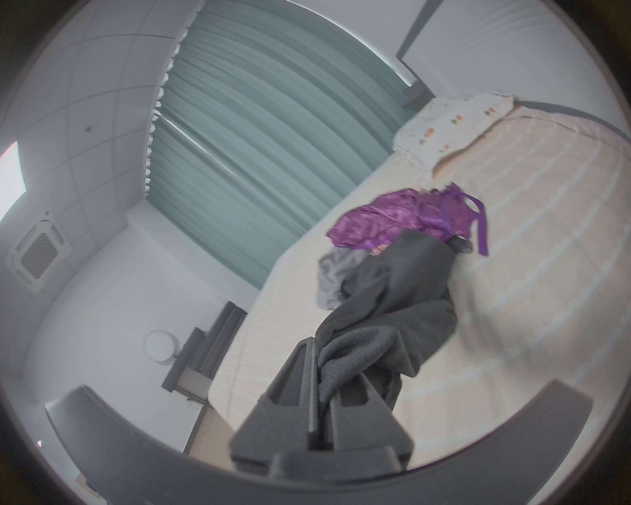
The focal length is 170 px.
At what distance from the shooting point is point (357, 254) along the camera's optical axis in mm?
468

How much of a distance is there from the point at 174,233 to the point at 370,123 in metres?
3.160

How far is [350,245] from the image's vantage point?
0.481 meters

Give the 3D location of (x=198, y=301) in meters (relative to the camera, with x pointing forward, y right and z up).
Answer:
(2.437, -1.931, -0.814)

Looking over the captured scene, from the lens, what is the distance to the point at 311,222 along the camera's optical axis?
1841 mm

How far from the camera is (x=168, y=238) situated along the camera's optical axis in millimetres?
2258

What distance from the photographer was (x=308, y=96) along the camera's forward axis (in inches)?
42.17

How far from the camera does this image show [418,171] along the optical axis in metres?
0.564

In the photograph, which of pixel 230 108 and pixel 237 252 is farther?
pixel 237 252

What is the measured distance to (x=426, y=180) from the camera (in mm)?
488

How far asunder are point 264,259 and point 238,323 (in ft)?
3.664

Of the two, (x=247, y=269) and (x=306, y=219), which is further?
(x=247, y=269)

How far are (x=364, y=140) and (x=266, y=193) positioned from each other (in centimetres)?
110.4

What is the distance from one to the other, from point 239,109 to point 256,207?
3.401 feet

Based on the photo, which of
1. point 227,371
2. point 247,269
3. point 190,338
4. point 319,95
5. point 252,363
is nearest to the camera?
point 252,363

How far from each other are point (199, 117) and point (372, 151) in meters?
1.788

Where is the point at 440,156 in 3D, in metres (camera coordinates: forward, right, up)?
(0.429, 0.407, 0.314)

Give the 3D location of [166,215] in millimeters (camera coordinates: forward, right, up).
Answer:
(2320, -2560, 651)

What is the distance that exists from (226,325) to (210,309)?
482 mm

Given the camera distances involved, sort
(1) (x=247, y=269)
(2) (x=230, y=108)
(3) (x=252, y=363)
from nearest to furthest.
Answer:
1. (3) (x=252, y=363)
2. (2) (x=230, y=108)
3. (1) (x=247, y=269)

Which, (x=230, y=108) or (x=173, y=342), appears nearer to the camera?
(x=230, y=108)

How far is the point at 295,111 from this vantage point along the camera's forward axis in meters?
1.171

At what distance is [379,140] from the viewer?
1.198 m
